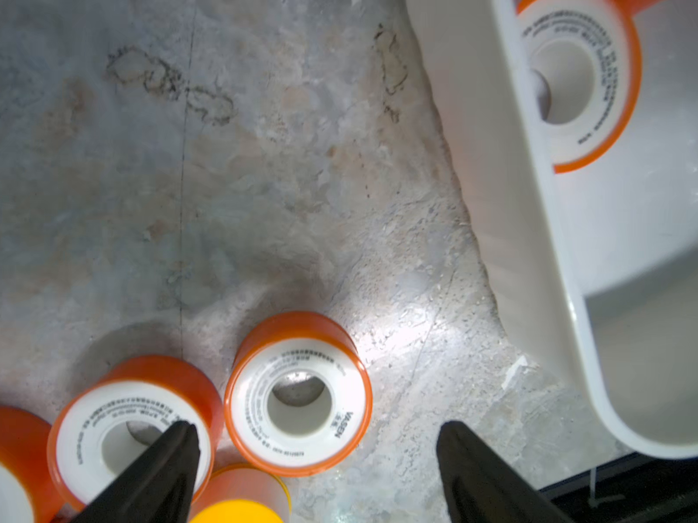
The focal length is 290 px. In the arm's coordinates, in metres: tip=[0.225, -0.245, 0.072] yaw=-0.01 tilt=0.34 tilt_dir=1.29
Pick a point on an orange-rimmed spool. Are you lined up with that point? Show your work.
Orange-rimmed spool: at (295, 442)
Going straight down, the gripper lands at: (309, 362)
Offset right in the image ≈ -0.008 m
Offset up in the image ≈ -0.043 m
Image right, in the arm's axes = (cos(yaw), sin(yaw)) = (cos(-0.01), sin(-0.01)) = (1.000, -0.010)
Image up, in the arm's axes = (-sin(yaw), cos(yaw)) = (0.010, 1.000)
Move = offset right · image right + offset up · image up = -0.008 · (1.000, -0.010) + (-0.043) · (0.010, 1.000) = (-0.008, -0.043) m
Goal = tip + move = (0.225, -0.245) + (-0.008, -0.043) = (0.217, -0.288) m
Length of the move = √((-0.008)² + (-0.043)²) = 0.044 m
Lined up (within 0.02 m)? 0.044 ≥ 0.02, so no
